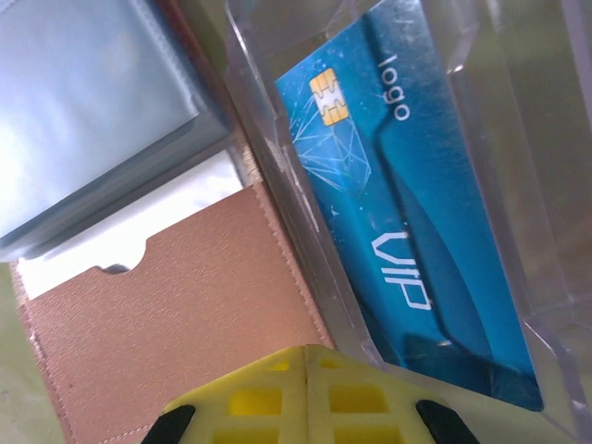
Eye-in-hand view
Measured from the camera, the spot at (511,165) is 10.2cm away.
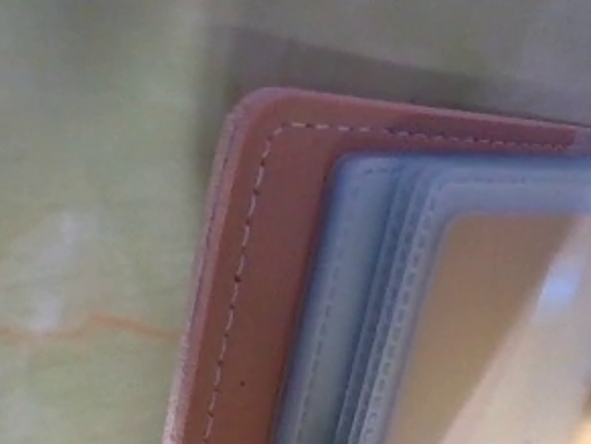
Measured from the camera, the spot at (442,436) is 9.8cm away.
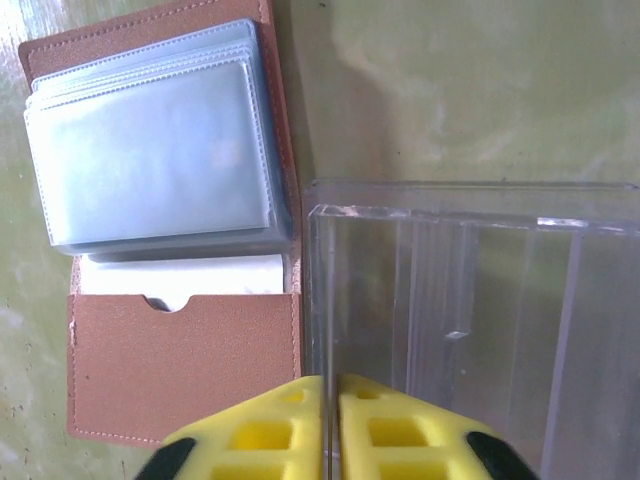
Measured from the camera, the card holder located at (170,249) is 14.2cm away.
